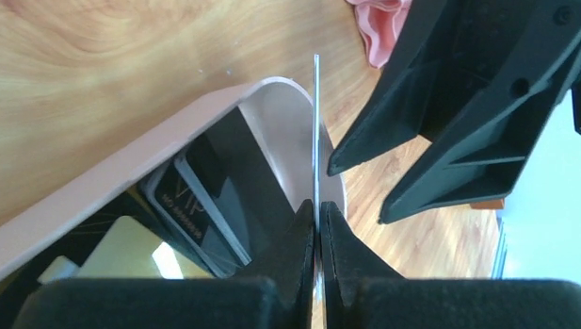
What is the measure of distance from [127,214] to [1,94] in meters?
0.056

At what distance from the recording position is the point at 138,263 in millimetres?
145

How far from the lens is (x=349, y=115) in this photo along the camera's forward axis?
0.328m

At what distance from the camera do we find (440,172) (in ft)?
0.600

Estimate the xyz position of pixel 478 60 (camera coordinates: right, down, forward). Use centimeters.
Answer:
(9.8, -5.4, 20.2)

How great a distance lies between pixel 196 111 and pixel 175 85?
0.031 meters

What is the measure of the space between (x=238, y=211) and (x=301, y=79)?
12.2 cm

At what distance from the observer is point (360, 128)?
19.8 cm

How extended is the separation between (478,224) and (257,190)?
1.897 ft

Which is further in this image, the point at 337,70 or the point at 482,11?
the point at 337,70

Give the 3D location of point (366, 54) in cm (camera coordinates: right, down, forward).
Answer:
(6.9, -9.9, 35.8)

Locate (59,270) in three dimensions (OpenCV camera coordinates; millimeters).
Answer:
(-69, 31, 127)

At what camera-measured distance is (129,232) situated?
0.142 meters

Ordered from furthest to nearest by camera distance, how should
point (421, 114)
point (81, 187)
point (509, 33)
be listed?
point (421, 114) → point (509, 33) → point (81, 187)

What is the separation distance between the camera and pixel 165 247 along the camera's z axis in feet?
0.501

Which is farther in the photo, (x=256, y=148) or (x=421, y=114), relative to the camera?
(x=421, y=114)

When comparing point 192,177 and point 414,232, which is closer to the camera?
point 192,177

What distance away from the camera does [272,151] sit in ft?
0.750

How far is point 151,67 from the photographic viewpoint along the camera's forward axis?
18.3cm

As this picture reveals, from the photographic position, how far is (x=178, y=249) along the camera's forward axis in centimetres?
15.7

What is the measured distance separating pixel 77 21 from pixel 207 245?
3.94 inches

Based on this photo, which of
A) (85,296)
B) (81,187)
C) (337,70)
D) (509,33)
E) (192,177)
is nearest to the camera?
(85,296)

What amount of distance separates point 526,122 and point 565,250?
826 mm
